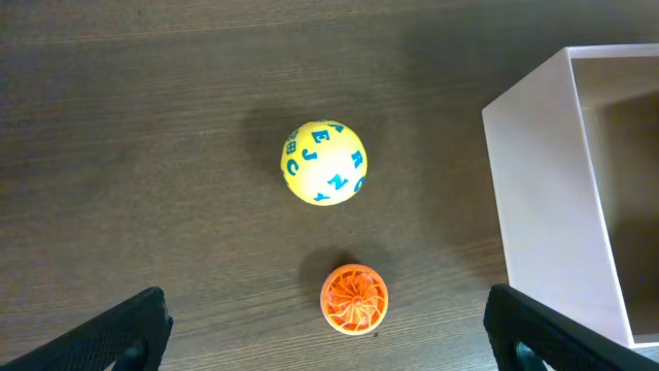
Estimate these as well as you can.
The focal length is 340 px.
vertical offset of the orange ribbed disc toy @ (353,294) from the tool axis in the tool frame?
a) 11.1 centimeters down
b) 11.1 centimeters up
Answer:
a
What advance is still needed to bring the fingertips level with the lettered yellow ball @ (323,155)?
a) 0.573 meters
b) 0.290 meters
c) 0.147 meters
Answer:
c
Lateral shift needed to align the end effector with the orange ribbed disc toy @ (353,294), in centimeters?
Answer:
1.7 centimeters right
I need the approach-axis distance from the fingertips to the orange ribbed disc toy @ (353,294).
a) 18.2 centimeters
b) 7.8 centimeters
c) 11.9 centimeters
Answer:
c
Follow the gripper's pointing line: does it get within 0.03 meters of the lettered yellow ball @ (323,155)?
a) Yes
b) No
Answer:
a
